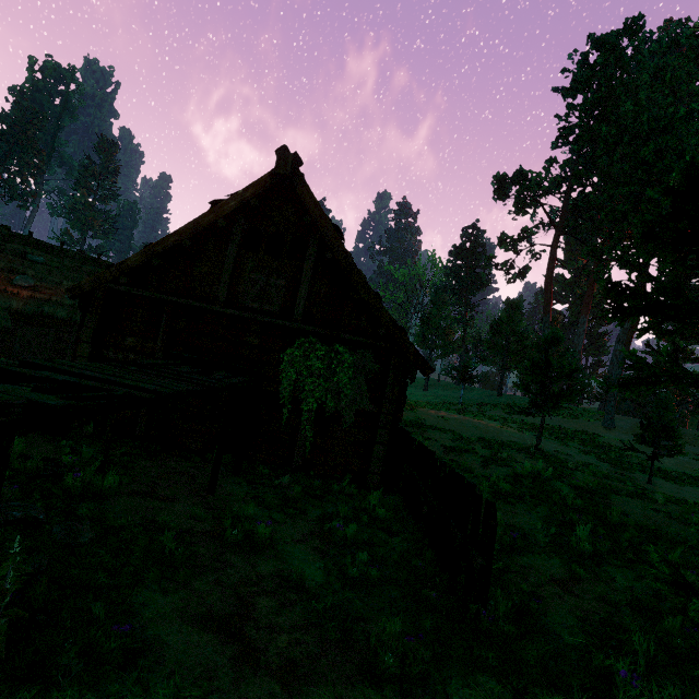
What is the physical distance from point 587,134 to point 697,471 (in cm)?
2665

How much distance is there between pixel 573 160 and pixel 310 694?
45.7m

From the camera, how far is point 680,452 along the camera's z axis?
14133 millimetres

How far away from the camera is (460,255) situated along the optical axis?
51.2 m

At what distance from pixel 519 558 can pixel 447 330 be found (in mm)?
44017

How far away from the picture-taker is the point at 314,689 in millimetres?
2443

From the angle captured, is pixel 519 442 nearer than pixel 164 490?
No

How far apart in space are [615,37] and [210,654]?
156ft

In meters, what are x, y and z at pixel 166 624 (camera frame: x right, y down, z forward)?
(-1.47, 2.21, 2.81)

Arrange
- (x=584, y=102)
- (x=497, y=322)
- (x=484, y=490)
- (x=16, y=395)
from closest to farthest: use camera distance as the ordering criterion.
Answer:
(x=16, y=395), (x=484, y=490), (x=584, y=102), (x=497, y=322)

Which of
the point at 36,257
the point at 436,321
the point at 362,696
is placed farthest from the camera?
the point at 436,321

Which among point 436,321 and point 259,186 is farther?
point 436,321

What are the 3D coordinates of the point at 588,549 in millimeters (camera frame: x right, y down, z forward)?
(3795, 3188, 5559)

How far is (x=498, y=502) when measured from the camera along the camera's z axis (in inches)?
323

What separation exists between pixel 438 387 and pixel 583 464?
35542mm

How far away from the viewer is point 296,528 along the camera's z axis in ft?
18.2

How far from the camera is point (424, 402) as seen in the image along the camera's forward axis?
37.5 meters

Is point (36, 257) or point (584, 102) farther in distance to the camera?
point (584, 102)

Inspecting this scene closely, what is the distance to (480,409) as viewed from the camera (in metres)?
34.1

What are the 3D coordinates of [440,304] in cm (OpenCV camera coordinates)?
(1225, -609, 4694)

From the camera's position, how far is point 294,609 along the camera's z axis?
343cm

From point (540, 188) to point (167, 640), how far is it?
41.3 meters

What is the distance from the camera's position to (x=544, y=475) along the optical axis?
10297 mm
